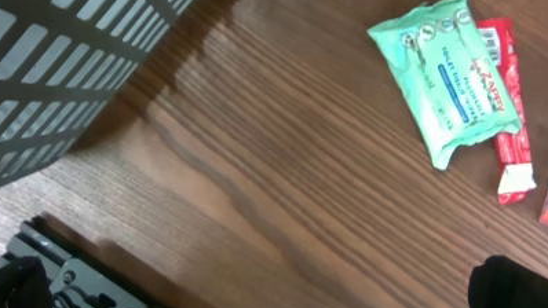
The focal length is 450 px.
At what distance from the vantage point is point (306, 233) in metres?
0.38

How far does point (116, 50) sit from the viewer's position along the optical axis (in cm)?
25.2

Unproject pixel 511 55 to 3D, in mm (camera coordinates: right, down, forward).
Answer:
(196, -81, 366)

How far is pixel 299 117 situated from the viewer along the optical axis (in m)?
0.37

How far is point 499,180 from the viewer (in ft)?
1.24

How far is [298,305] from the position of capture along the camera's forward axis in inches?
15.07

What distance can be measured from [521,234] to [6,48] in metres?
0.39

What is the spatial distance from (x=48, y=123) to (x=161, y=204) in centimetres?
15.0

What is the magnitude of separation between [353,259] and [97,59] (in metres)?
0.26

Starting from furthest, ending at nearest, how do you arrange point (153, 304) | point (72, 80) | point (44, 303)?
point (153, 304)
point (72, 80)
point (44, 303)

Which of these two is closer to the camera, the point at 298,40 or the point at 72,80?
the point at 72,80

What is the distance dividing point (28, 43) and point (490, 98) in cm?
31.1

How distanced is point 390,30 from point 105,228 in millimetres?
287

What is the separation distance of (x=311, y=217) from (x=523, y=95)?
0.20 m

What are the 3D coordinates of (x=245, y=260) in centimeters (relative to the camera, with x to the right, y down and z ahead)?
(-2.4, 8.9, 38.1)

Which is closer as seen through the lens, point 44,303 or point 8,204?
point 44,303

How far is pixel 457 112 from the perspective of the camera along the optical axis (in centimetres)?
34.2

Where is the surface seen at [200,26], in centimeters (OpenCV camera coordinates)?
(-6.2, -10.8, 37.1)

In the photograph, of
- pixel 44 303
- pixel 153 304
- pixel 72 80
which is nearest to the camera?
pixel 44 303

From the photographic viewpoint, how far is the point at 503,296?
0.09m

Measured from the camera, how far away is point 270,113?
0.37m

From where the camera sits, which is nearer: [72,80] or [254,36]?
[72,80]

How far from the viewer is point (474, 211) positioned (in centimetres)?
37.8
